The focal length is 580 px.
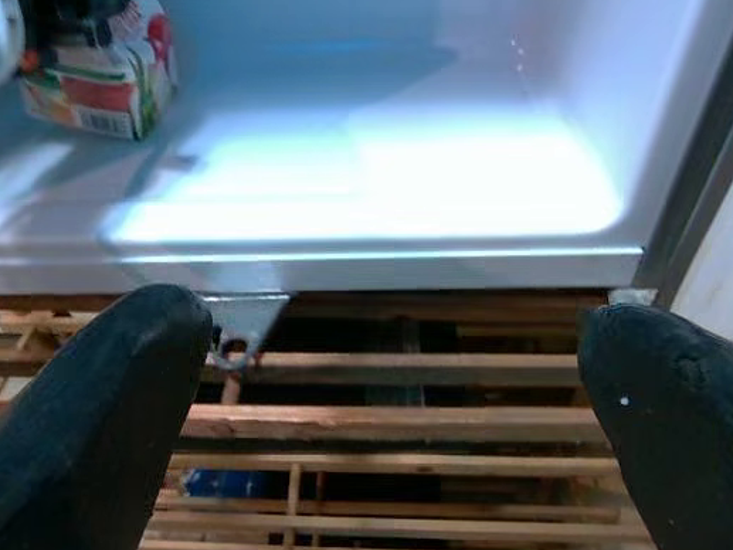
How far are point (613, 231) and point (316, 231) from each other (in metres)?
0.12

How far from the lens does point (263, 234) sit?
246 millimetres

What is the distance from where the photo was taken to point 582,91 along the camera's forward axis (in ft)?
0.97

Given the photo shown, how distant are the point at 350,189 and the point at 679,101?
136 millimetres

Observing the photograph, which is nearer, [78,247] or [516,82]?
[78,247]

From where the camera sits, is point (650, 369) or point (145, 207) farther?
point (145, 207)

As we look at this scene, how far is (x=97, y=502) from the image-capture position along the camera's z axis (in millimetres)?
64

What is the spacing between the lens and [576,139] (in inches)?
11.01

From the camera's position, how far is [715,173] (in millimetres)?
207

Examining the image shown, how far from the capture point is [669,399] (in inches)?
3.03

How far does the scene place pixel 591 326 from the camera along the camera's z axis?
0.10 meters

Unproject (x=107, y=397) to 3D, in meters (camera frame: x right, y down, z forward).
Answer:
(-0.029, 0.014, 0.064)

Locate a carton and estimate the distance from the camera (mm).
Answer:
[101,77], 285 mm

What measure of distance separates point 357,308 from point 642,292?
0.13 metres

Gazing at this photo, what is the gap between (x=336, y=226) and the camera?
247mm

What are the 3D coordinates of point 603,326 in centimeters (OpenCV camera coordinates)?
(3.8, 0.8, 9.4)

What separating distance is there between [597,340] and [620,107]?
19.6cm

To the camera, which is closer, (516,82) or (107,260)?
(107,260)
